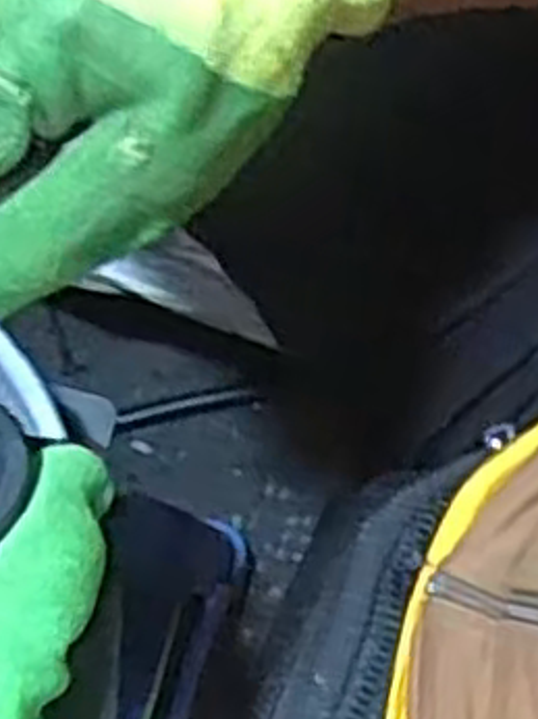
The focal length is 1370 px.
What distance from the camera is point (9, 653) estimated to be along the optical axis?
24.7 centimetres

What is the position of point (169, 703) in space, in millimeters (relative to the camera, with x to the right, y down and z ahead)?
(-73, 252, 987)

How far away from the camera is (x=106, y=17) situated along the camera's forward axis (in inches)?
10.18

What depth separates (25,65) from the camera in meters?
0.257

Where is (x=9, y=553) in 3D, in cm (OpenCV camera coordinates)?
(-5.0, 3.8, 26.3)

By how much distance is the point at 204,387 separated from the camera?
119.7cm

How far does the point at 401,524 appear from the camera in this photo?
0.416m

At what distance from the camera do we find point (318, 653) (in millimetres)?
399

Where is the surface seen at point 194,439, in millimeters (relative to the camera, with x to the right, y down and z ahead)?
(-65, 71, 1197)

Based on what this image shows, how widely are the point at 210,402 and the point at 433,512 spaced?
78.7cm

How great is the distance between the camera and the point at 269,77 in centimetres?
28.0

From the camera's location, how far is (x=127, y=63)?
0.859ft

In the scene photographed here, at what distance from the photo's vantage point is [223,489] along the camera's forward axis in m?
1.200
